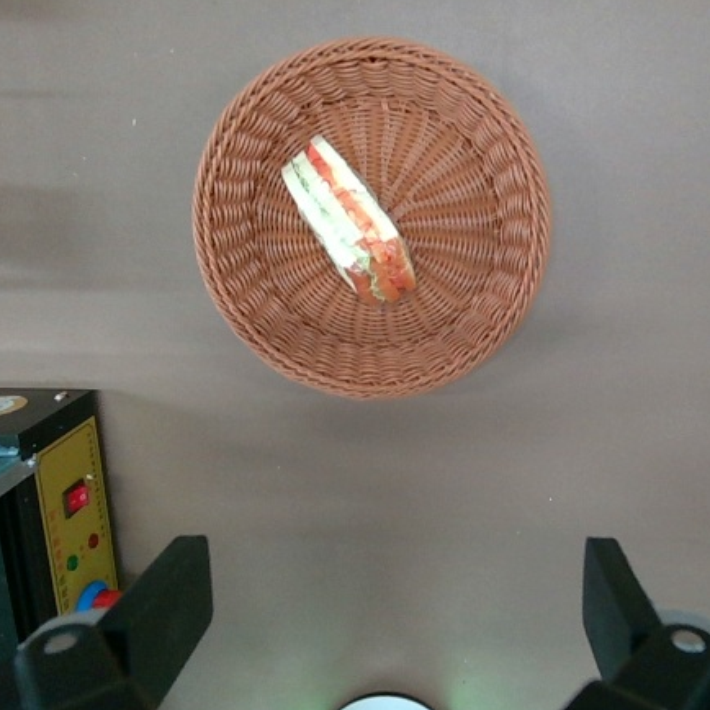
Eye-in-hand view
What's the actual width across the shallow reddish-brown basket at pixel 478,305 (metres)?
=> 0.288 metres
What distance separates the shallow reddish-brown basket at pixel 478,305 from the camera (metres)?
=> 0.567 metres
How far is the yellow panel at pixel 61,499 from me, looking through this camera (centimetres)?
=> 54.3 centimetres
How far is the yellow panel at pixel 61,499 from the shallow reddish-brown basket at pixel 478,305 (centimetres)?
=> 39.9 centimetres
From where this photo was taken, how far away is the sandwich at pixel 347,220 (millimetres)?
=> 465 millimetres
